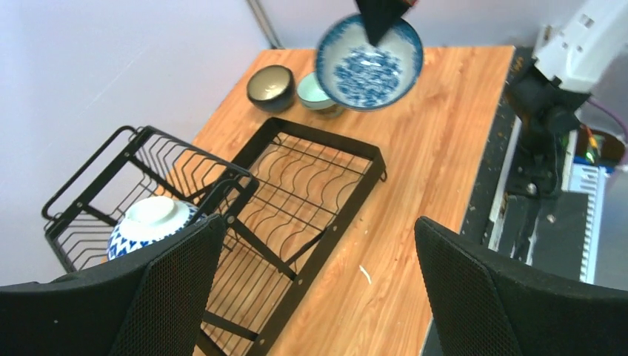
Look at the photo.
- depth at point column 243, row 21: 93 cm.
- point column 536, row 178 depth value: 48 cm.
- depth at point column 140, row 145: 49 cm.
- point column 115, row 272/point column 434, row 19 farther from lens: Point column 434, row 19.
